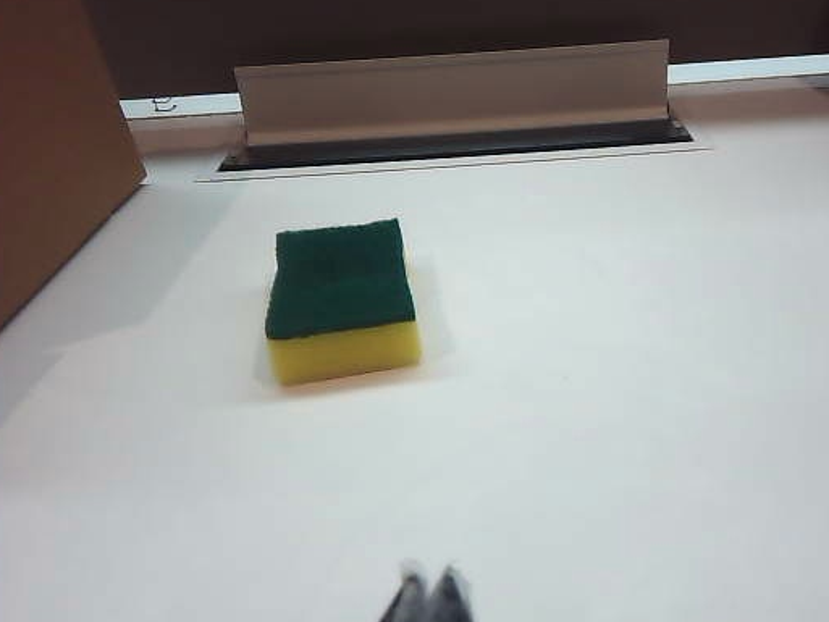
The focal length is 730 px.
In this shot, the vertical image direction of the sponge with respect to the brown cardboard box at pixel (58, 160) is down.
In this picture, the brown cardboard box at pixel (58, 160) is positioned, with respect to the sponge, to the left.
